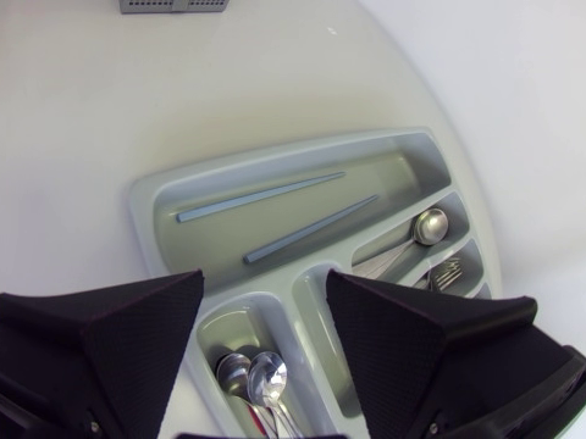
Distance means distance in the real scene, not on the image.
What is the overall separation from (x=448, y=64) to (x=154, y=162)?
2.158ft

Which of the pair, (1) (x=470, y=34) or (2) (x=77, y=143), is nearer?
(2) (x=77, y=143)

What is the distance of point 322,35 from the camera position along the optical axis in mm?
391

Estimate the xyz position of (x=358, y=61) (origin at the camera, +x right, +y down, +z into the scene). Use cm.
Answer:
(11.9, -27.1, 41.6)

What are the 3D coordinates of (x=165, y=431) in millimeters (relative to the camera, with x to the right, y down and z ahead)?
(-84, 151, 136)

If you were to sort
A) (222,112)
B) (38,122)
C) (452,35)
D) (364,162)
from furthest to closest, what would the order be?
(452,35) > (364,162) > (222,112) > (38,122)

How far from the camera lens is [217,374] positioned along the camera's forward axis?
0.16 meters

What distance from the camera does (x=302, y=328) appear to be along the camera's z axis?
0.17 meters

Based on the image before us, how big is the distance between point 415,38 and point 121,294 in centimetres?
75.8

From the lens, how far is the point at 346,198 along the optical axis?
28.3cm

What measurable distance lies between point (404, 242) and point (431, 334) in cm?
27.4

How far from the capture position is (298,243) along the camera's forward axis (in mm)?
233

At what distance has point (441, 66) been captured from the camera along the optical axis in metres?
0.52

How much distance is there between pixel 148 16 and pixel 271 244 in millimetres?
300

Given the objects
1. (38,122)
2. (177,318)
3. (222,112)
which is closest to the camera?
(177,318)

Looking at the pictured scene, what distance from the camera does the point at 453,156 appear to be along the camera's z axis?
1.618ft

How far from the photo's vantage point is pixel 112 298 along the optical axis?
0.197 feet

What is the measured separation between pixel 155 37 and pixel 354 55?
33.5 centimetres

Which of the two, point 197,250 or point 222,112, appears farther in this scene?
point 222,112

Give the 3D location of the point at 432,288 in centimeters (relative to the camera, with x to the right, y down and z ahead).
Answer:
(17.5, 8.7, 30.8)

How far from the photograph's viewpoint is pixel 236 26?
293 mm

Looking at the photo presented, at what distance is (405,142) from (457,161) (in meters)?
0.27

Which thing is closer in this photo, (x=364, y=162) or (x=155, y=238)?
(x=155, y=238)
